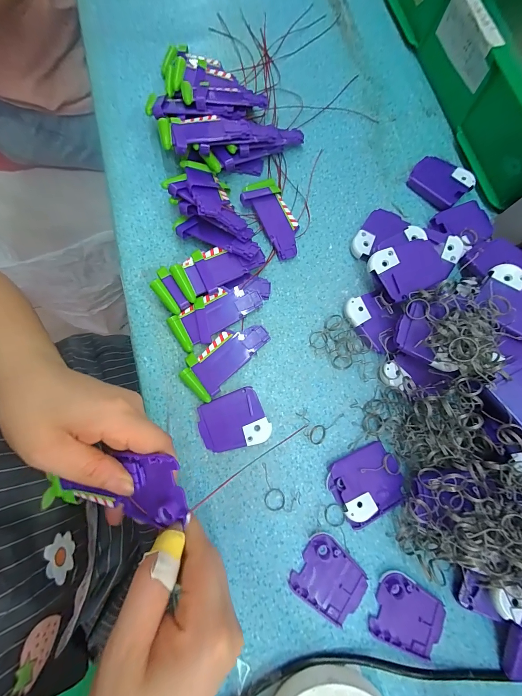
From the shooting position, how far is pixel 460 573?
0.836ft

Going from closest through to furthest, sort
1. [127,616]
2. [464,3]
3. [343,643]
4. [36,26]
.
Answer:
[127,616]
[343,643]
[464,3]
[36,26]

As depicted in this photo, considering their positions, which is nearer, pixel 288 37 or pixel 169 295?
pixel 169 295

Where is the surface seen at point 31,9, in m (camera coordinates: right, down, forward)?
(-0.335, -0.495, 0.433)

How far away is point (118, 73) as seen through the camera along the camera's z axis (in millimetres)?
353

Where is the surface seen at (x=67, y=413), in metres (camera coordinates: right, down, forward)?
(-0.117, 0.040, 0.179)

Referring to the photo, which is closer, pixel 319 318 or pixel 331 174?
pixel 319 318

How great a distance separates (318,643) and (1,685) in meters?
0.220

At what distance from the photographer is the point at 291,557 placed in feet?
0.850

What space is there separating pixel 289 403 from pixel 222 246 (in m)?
0.166

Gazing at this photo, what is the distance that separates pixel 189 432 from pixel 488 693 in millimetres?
327

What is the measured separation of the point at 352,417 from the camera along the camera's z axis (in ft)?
0.935

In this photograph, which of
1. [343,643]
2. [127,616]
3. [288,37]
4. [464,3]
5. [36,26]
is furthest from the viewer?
[36,26]

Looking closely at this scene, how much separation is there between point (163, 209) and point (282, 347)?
197mm

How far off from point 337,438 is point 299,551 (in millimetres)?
103

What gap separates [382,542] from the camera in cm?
26.4

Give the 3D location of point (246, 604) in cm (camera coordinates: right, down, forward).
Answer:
(-1.2, 21.7, 25.0)

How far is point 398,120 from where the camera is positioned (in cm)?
35.0

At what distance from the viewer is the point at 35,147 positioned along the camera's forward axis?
58.1 cm

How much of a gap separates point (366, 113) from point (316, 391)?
33.4cm

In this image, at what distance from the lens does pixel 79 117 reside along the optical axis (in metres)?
0.540

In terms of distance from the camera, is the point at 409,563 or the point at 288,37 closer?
the point at 409,563

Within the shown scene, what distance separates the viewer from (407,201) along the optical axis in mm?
332
